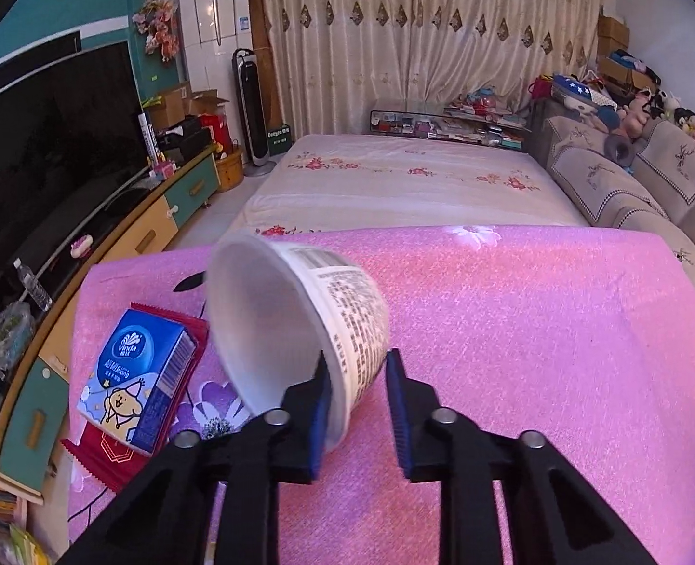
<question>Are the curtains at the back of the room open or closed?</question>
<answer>The curtains are drawn closed.</answer>
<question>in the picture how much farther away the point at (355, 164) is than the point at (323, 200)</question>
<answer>303 millimeters</answer>
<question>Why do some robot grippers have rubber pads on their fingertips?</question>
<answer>Rubber pads add friction, so the gripper can hold objects without squeezing as hard or letting them slip.</answer>
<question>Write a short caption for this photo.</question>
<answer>A gripper tilts a white paper cup above a pink tablecloth in a living room.</answer>
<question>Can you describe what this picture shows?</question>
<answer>A black two-fingered gripper is at a white paper cup or bowl over a pink cloth, with a blue Vinda pack and a red packet beside it and a living room with a TV, sofa and curtains behind.</answer>
